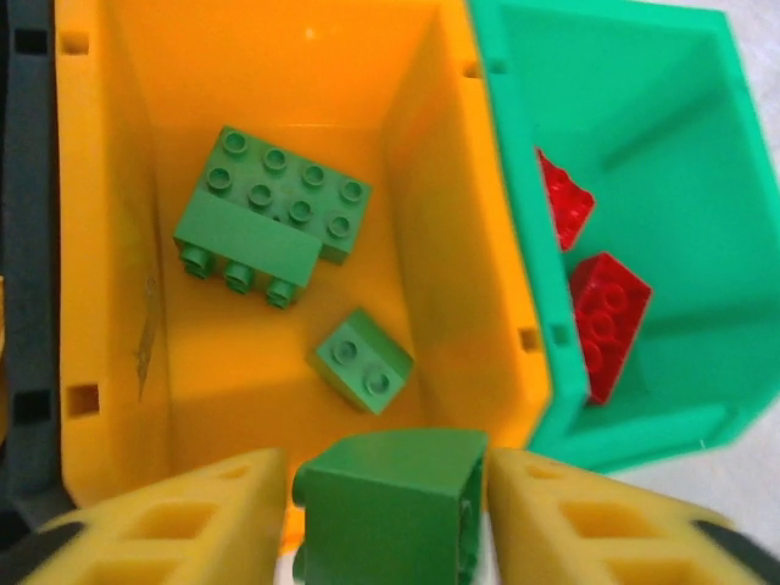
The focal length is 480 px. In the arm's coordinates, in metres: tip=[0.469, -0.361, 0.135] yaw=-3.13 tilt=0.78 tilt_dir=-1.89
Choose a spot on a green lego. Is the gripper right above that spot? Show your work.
Green lego: pixel (390, 501)
Spot straight below the gripper: (387, 475)
Offset right in the picture ≈ -0.004 m
Offset up in the picture ≈ -0.003 m
Picture right, in the arm's axes = (cos(yaw), sin(yaw)) = (cos(-3.13), sin(-3.13)) = (-1.000, -0.012)
Picture up, in the arm's axes = (-sin(yaw), cos(yaw)) = (0.012, -1.000)
Move = offset right × picture right + offset up × picture up = -0.004 × (-1.000, -0.012) + (-0.003) × (0.012, -1.000) = (0.004, 0.003) m
New position = tip + move = (0.469, -0.361) + (0.004, 0.003) = (0.473, -0.358) m
Length of the move = √(0.004² + 0.003²) = 0.005 m
Lined up (within 0.02 m)? 0.005 < 0.02, so yes
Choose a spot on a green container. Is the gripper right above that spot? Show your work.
Green container: pixel (683, 159)
Spot straight below the gripper: (387, 475)
Offset right in the picture ≈ 0.154 m
Offset up in the picture ≈ 0.123 m
Picture right, in the arm's axes = (cos(yaw), sin(yaw)) = (cos(-3.13), sin(-3.13)) = (-1.000, -0.012)
Picture up, in the arm's axes = (-sin(yaw), cos(yaw)) = (0.012, -1.000)
Move = offset right × picture right + offset up × picture up = 0.154 × (-1.000, -0.012) + 0.123 × (0.012, -1.000) = (-0.153, -0.125) m
New position = tip + move = (0.469, -0.361) + (-0.153, -0.125) = (0.316, -0.486) m
Length of the move = √((-0.153)² + (-0.125)²) = 0.198 m
Lined up (within 0.02 m)? 0.198 ≥ 0.02, so no
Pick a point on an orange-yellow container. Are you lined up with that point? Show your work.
Orange-yellow container: pixel (110, 305)
Spot straight below the gripper: (387, 475)
Offset right in the picture ≈ -0.059 m
Offset up in the picture ≈ 0.037 m
Picture right, in the arm's axes = (cos(yaw), sin(yaw)) = (cos(-3.13), sin(-3.13)) = (-1.000, -0.012)
Picture up, in the arm's axes = (-sin(yaw), cos(yaw)) = (0.012, -1.000)
Move = offset right × picture right + offset up × picture up = -0.059 × (-1.000, -0.012) + 0.037 × (0.012, -1.000) = (0.059, -0.036) m
New position = tip + move = (0.469, -0.361) + (0.059, -0.036) = (0.528, -0.397) m
Length of the move = √(0.059² + (-0.036)²) = 0.069 m
Lined up (within 0.02 m)? 0.069 ≥ 0.02, so no
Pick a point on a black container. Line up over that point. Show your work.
Black container: pixel (26, 244)
Spot straight below the gripper: (387, 475)
Offset right in the picture ≈ -0.077 m
Offset up in the picture ≈ 0.049 m
Picture right, in the arm's axes = (cos(yaw), sin(yaw)) = (cos(-3.13), sin(-3.13)) = (-1.000, -0.012)
Picture up, in the arm's axes = (-sin(yaw), cos(yaw)) = (0.012, -1.000)
Move = offset right × picture right + offset up × picture up = -0.077 × (-1.000, -0.012) + 0.049 × (0.012, -1.000) = (0.078, -0.048) m
New position = tip + move = (0.469, -0.361) + (0.078, -0.048) = (0.547, -0.409) m
Length of the move = √(0.078² + (-0.048)²) = 0.092 m
Lined up already (within 0.02 m)? 0.092 ≥ 0.02, so no
